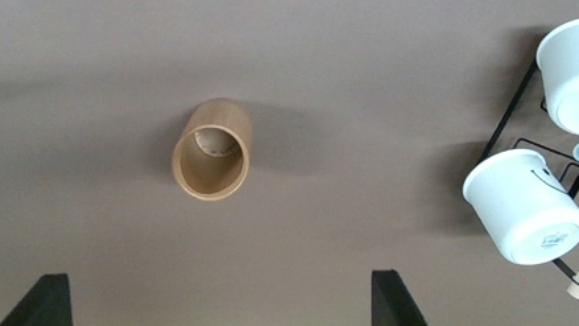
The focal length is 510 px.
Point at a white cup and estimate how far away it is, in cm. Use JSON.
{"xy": [534, 223], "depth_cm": 48.1}
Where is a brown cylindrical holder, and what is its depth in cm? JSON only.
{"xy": [215, 144], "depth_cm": 64.3}
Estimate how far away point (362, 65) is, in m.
0.619
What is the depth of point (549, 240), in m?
0.497
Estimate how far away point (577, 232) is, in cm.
49.5
